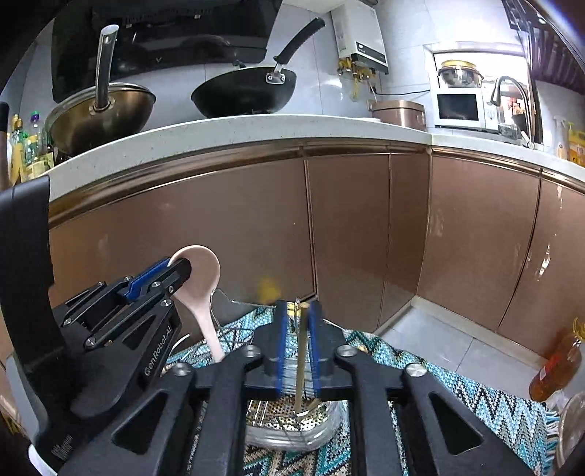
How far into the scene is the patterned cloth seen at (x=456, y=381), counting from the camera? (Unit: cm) Seen from the camera, the patterned cloth seen at (x=456, y=381) lies at a depth of 21.2 cm.
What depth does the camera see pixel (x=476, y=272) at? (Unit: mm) Pixel (x=476, y=272) is at a depth of 664 mm.
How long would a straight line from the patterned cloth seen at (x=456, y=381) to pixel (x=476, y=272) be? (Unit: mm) As the crow flies, the patterned cloth seen at (x=456, y=381) to pixel (x=476, y=272) is 658 mm.
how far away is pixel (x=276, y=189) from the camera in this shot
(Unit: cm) The depth of pixel (x=276, y=189) is 37.6 cm.
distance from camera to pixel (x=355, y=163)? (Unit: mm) The camera sees pixel (x=355, y=163) at a depth of 469 mm.
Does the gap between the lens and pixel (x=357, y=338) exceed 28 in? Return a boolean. false
